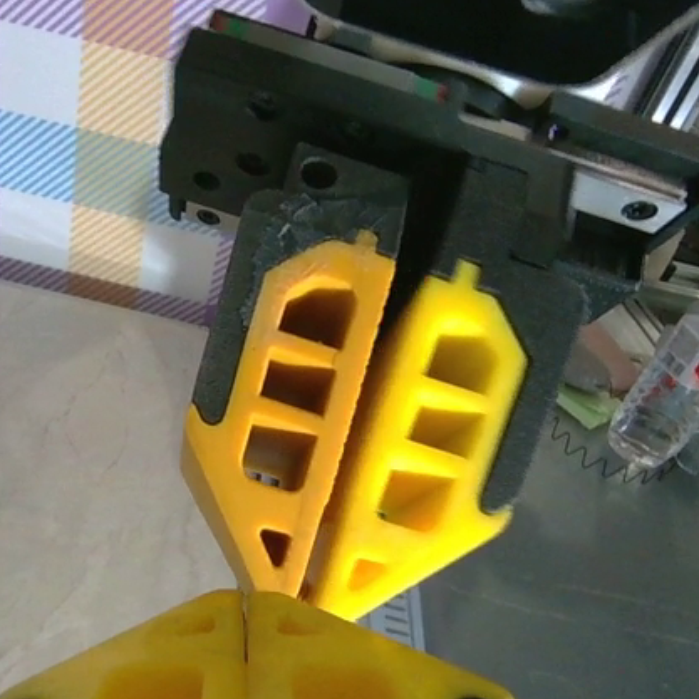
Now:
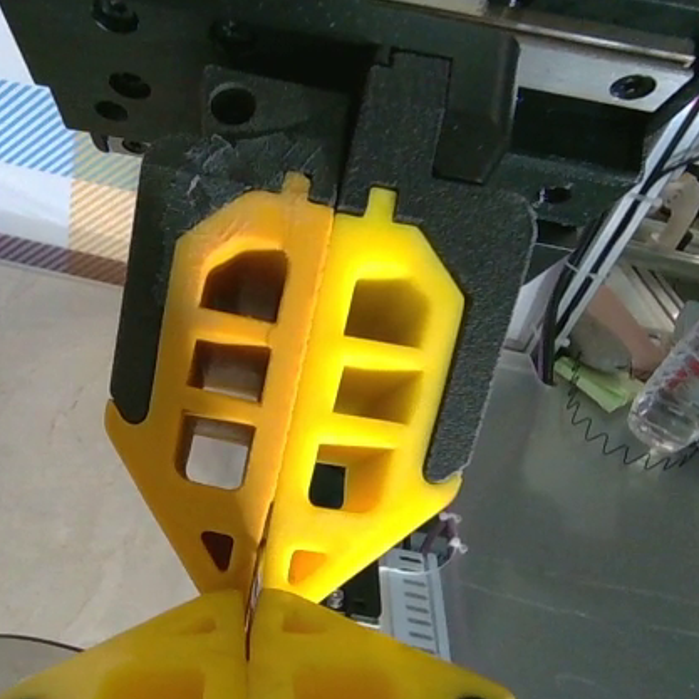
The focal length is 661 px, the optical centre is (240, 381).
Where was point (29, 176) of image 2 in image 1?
[32, 202]
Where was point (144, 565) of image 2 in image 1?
[129, 559]
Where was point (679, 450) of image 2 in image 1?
[658, 465]
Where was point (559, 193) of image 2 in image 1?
moved
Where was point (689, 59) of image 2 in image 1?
moved
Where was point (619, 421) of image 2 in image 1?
[599, 437]
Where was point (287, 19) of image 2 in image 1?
moved
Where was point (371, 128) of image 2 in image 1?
moved
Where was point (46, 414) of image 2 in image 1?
[40, 420]
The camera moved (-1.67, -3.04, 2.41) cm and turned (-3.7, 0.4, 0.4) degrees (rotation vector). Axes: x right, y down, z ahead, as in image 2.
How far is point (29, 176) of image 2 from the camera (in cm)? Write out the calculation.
Match in image 1: (32, 202)
Lens distortion: small
Corrected for the turn = (32, 202) rotated by (3.7, -0.4, -0.4) degrees = (21, 156)
Parallax in y = 156 - 176 = -20 px
Pixels from centre = 156 - 381 = -225 px
Depth = (focal length · move down - pixels from centre · move ahead) / parallax = (661 · (-3.04) - (-225) · 2.41) / (-20) = (-2009.44 - (-542.25)) / (-20) = -1467.19 / (-20) = 73.4 cm
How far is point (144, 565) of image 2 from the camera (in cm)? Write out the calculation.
Match in image 1: (129, 559)
Lens distortion: small
Corrected for the turn = (129, 559) rotated by (3.7, -0.4, -0.4) degrees = (127, 515)
Parallax in y = 515 - 565 = -50 px
Pixels from centre = 515 - 381 = 134 px
Depth = (focal length · move down - pixels from centre · move ahead) / parallax = (661 · (-3.04) - 134 · 2.41) / (-50) = (-2009.44 - 322.94) / (-50) = -2332.38 / (-50) = 46.6 cm
